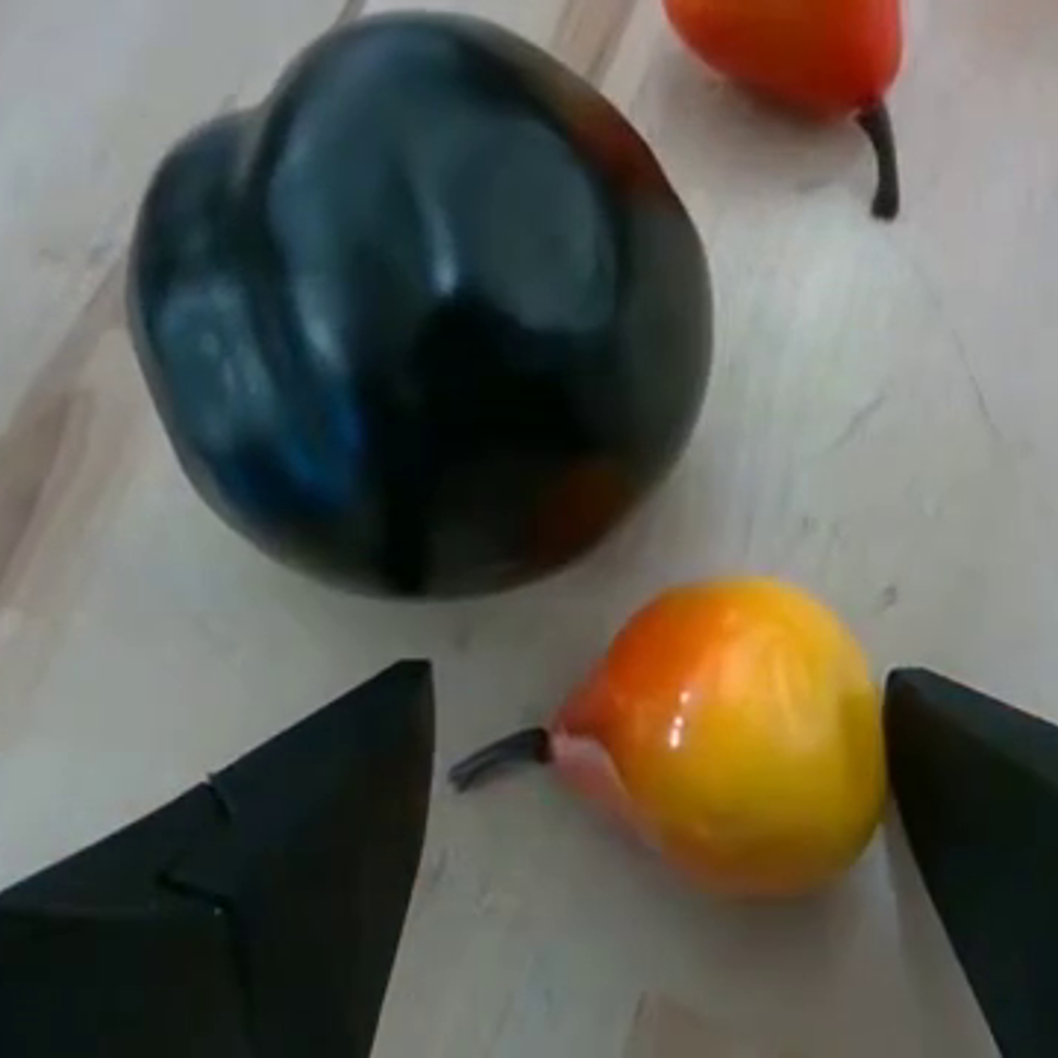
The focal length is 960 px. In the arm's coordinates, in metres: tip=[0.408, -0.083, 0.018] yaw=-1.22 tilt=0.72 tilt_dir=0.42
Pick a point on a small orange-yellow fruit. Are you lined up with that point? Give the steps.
Small orange-yellow fruit: pixel (730, 730)
Spot straight below the gripper: (663, 704)
Error right in the picture ~ 0.006 m
Error up in the picture ~ -0.007 m
Picture right, in the arm's axes = (cos(yaw), sin(yaw)) = (cos(-1.22), sin(-1.22)) = (0.344, -0.939)
Picture up, in the arm's axes = (-sin(yaw), cos(yaw)) = (0.939, 0.344)
Move = error right * picture right + error up * picture up = 0.006 * (0.344, -0.939) + (-0.007) * (0.939, 0.344) = (-0.005, -0.008) m
Goal = tip + move = (0.408, -0.083) + (-0.005, -0.008) = (0.403, -0.091) m
Length of the move = sqrt((-0.005)**2 + (-0.008)**2) = 0.009 m
Lined up (within 0.02 m)? 0.009 < 0.02, so yes
